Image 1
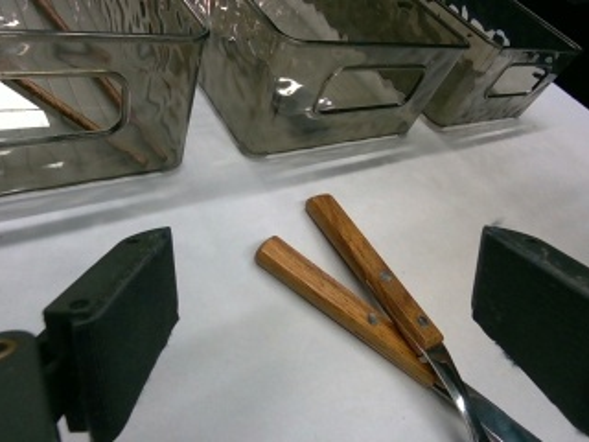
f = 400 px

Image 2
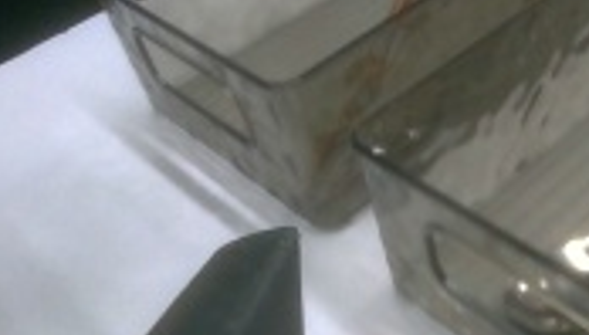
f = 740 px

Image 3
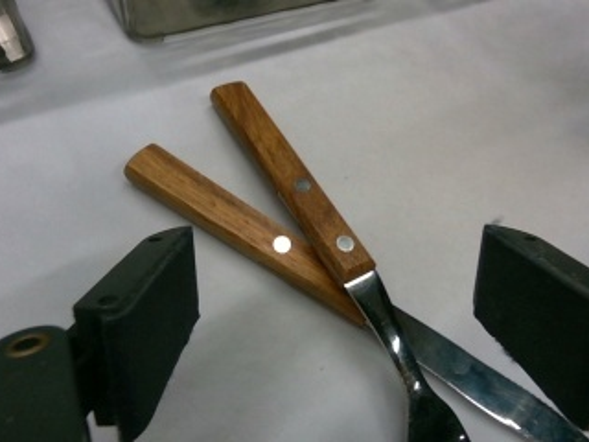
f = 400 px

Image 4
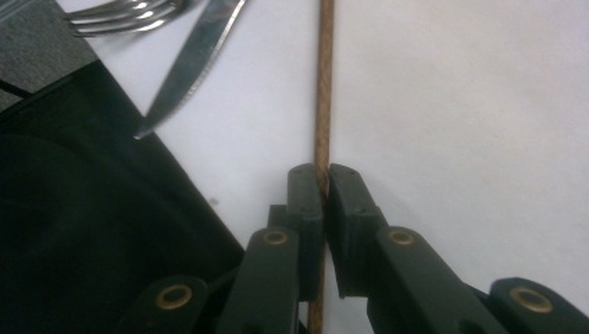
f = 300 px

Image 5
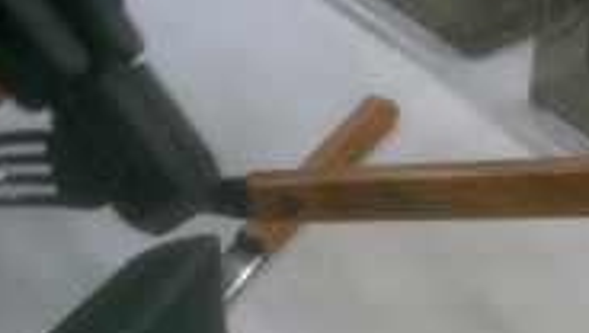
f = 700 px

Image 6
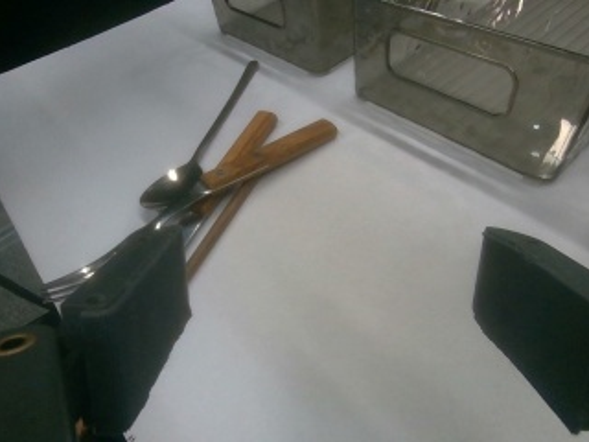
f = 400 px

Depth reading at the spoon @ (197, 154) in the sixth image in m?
0.281 meters.

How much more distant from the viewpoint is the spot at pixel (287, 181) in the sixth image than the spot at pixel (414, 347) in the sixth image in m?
0.077 meters.

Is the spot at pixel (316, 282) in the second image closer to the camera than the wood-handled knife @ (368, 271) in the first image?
No.

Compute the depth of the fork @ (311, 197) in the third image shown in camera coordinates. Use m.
0.137 meters.

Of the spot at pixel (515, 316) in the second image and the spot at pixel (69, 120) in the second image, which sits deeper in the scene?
The spot at pixel (69, 120) in the second image.

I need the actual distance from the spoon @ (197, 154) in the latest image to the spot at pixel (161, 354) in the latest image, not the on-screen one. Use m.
0.217 meters.

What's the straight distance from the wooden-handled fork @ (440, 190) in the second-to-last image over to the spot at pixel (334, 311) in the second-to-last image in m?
0.075 meters.

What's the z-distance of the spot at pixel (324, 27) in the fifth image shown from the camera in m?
0.379 meters.

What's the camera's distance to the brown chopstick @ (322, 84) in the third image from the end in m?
0.125 meters.

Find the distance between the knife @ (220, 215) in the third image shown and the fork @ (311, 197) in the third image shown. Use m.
0.032 meters.

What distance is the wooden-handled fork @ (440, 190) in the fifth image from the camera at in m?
0.172 meters.

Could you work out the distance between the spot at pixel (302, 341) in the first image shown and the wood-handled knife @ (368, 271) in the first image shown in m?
0.046 meters.

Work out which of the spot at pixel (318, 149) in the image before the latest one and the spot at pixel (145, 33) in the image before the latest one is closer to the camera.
The spot at pixel (318, 149) in the image before the latest one.

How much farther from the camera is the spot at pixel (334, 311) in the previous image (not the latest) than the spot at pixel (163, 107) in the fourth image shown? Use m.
0.106 meters.

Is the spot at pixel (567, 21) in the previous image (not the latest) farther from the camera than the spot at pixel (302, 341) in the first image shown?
Yes.

